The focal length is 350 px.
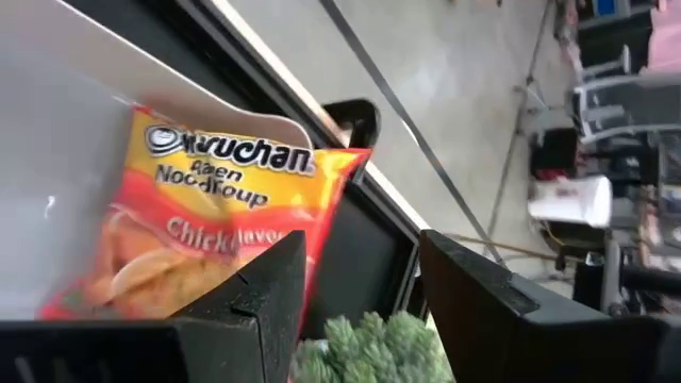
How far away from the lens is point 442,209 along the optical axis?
2243 millimetres

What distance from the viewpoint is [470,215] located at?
8.296 ft

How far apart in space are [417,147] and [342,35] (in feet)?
2.583

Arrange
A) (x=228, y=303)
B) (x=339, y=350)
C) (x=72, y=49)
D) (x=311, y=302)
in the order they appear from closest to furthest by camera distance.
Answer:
(x=228, y=303) → (x=72, y=49) → (x=339, y=350) → (x=311, y=302)

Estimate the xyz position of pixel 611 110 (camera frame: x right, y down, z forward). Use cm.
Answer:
(224.3, -66.0, 282.6)

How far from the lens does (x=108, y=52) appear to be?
0.157m

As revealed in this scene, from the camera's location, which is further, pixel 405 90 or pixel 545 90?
pixel 545 90

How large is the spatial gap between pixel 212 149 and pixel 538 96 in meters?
4.048

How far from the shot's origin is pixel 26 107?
0.168m

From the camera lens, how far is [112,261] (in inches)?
6.83

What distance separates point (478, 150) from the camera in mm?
2629

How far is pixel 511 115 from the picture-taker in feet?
10.162

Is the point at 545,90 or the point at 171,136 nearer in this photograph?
the point at 171,136

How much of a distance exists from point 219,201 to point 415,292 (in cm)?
29.0

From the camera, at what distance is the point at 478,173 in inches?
103.47

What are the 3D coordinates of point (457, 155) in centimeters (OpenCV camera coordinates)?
(81.9, -23.9, 239.7)

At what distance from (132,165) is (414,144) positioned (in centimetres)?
194.5

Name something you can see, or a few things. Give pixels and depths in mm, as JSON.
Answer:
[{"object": "white bin", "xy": [65, 127], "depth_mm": 179}]
